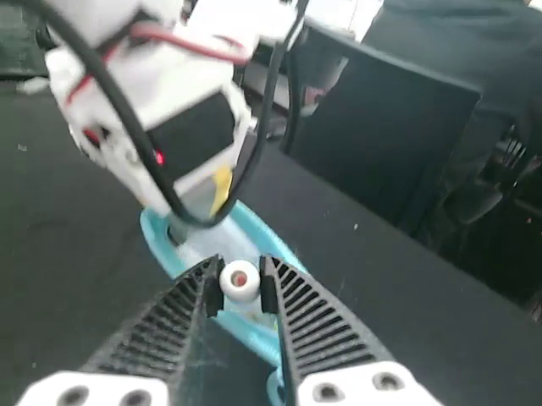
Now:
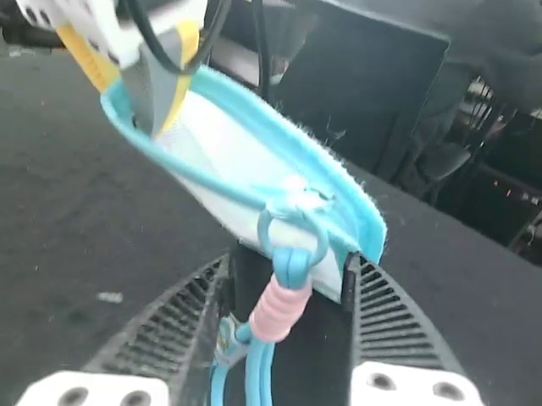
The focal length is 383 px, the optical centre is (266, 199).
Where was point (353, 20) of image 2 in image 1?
[385, 68]
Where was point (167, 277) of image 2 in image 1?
hidden
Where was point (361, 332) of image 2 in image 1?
on the gripper
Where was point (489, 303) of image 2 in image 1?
[510, 382]
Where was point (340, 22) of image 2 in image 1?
[372, 68]
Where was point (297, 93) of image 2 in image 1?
[326, 132]
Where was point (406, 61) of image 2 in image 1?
[436, 110]
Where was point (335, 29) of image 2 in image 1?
[367, 74]
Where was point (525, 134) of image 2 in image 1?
out of view
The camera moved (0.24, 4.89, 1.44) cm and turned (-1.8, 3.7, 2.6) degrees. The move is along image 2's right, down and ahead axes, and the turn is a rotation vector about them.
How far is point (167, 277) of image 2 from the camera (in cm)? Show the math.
In image 1: hidden, so can't triangulate
Depth by eye ≈ 28.2 cm
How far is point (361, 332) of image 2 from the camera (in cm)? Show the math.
In image 1: it moves with the camera, so can't triangulate
Depth by eye ≈ 9.2 cm
